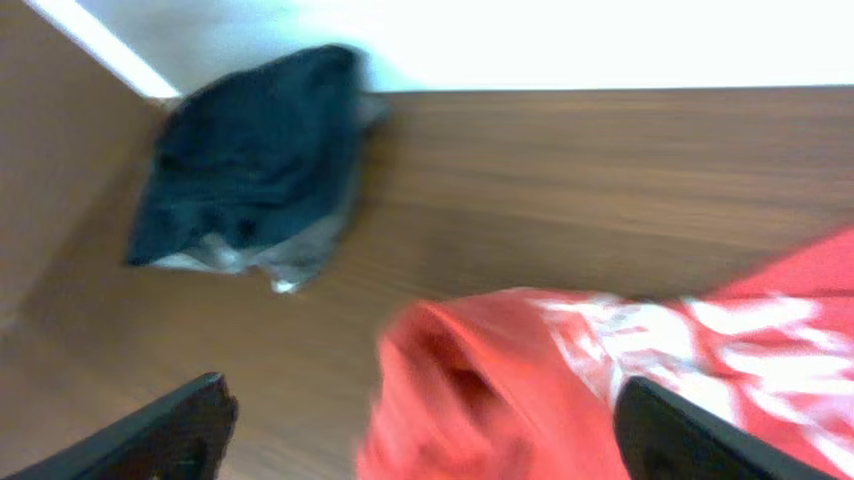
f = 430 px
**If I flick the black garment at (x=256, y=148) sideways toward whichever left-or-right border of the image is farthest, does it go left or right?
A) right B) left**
A)

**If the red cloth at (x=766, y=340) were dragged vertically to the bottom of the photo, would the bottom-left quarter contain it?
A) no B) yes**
A)

